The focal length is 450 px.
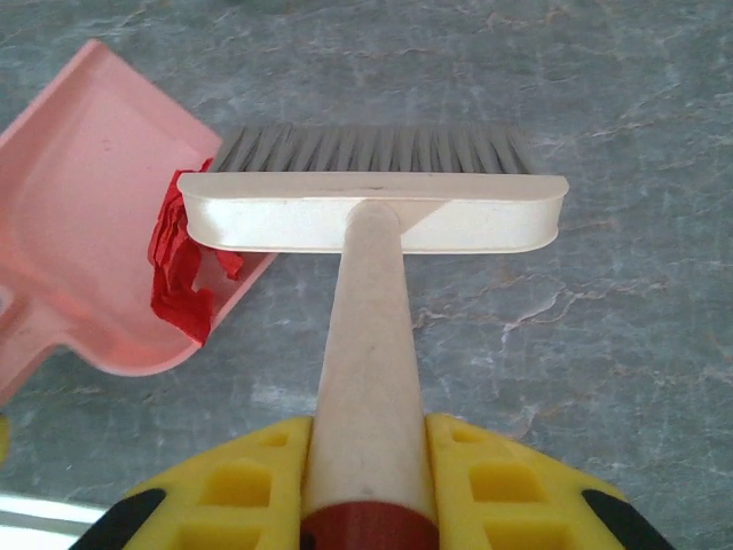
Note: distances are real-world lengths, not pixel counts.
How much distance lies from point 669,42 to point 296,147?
0.678 ft

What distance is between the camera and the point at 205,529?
0.06 meters

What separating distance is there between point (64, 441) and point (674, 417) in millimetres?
349

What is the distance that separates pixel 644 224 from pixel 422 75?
0.15m

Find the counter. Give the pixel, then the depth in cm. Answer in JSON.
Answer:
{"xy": [641, 287], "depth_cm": 24.6}

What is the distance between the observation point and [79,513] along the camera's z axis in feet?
0.85

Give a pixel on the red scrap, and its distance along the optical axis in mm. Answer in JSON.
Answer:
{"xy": [183, 269], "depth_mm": 213}

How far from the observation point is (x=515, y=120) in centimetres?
24.1

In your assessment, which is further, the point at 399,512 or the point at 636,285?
the point at 636,285

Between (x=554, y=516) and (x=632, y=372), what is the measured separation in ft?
0.73

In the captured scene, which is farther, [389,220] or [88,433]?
[88,433]

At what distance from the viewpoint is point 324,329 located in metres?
0.25

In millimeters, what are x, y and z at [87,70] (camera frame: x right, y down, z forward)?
(-153, -109, 240)

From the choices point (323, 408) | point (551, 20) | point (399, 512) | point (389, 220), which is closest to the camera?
point (399, 512)

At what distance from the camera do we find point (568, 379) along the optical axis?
9.83 inches

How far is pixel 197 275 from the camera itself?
0.24 metres

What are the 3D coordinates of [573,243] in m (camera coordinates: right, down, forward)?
(0.111, -0.015, 0.245)

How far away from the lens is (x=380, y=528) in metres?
0.07

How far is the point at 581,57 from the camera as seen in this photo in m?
0.24

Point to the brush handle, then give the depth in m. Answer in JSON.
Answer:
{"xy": [367, 378], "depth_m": 0.092}
